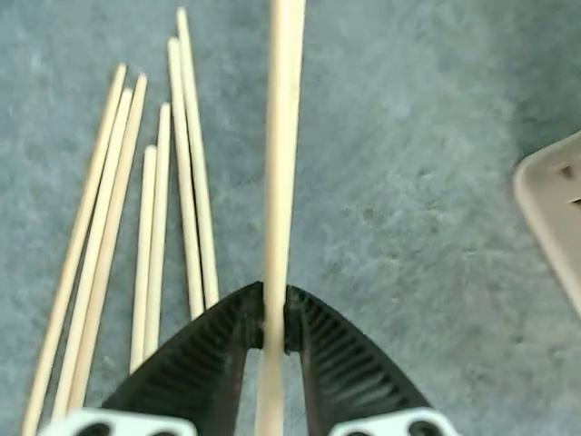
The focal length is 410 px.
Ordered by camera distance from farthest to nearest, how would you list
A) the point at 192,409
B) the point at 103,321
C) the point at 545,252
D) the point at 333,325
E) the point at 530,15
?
the point at 530,15 → the point at 545,252 → the point at 103,321 → the point at 333,325 → the point at 192,409

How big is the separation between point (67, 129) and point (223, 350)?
0.150 metres

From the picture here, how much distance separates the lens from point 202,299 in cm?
18.8

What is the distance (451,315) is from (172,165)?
0.150 m

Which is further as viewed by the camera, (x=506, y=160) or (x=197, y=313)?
(x=506, y=160)

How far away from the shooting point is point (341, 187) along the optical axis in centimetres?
20.0

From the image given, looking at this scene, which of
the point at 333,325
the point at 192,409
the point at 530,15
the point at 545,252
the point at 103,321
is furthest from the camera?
the point at 530,15

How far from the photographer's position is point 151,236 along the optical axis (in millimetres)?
187

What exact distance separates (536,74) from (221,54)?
166 mm

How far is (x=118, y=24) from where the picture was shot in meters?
0.202

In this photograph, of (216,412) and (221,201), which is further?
(221,201)

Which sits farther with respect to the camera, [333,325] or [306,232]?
[306,232]

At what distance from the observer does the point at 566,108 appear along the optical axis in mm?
218

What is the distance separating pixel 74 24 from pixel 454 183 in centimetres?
20.3

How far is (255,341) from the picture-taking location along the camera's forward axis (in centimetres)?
11.8

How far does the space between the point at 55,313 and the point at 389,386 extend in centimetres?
15.4

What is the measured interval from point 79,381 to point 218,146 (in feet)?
0.391

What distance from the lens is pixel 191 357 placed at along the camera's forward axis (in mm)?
94

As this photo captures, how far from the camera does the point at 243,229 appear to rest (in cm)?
19.2

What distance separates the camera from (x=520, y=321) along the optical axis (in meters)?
0.197

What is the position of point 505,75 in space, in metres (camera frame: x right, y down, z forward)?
(0.108, -0.075, 0.217)

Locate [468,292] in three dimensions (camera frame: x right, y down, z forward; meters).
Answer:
(0.080, 0.036, 0.197)

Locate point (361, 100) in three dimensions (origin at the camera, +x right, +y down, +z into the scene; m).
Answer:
(0.031, -0.060, 0.208)
